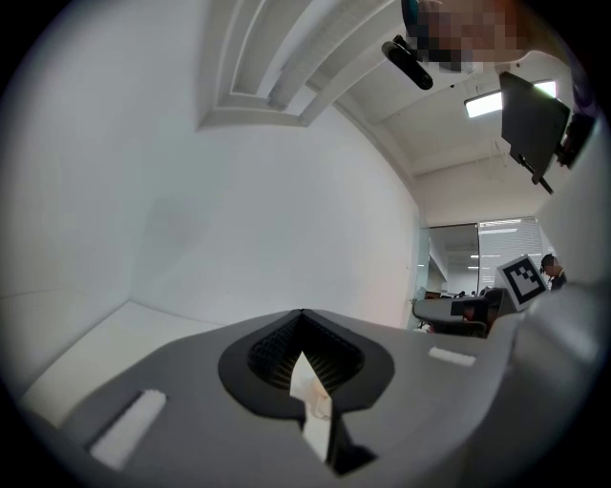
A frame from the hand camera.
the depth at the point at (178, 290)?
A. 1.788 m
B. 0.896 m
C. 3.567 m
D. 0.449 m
D
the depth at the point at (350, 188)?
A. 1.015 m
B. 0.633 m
A
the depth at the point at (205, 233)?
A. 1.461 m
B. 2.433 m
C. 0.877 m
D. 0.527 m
D
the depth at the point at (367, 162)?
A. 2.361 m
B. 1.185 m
B
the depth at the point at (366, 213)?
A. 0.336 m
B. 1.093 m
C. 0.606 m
B
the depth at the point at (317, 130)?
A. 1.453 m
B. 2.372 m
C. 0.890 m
C
